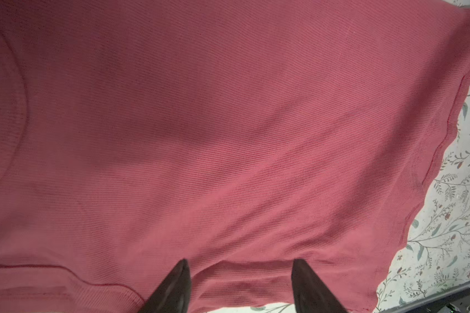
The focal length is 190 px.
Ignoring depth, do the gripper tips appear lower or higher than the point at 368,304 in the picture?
In the picture, the gripper tips appear higher than the point at 368,304.
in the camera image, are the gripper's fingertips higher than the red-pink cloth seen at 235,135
No.
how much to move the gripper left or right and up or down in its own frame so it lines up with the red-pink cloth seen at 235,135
To center the red-pink cloth seen at 235,135 on the tool axis, the gripper moves 5 millimetres left and 38 millimetres up.
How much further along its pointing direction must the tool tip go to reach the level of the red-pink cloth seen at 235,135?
The axial distance from the jaws to the red-pink cloth seen at 235,135 is 90 millimetres.
